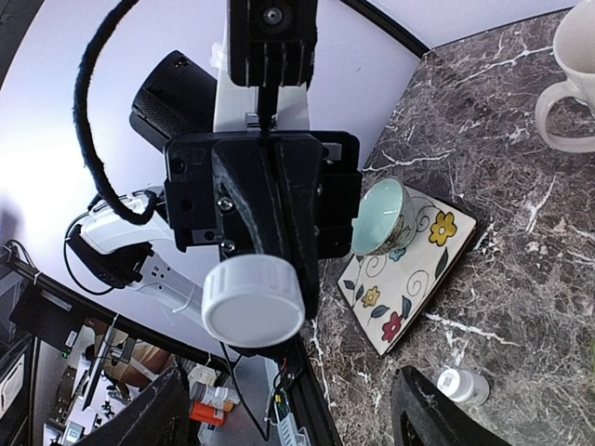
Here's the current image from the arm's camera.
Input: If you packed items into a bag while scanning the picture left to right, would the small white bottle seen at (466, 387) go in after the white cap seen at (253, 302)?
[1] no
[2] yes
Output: [2] yes
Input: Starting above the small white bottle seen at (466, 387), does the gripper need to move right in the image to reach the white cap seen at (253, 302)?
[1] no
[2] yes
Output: [1] no
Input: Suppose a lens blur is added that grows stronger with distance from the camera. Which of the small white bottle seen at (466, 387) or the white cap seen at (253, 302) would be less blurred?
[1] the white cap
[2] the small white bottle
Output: [1] the white cap
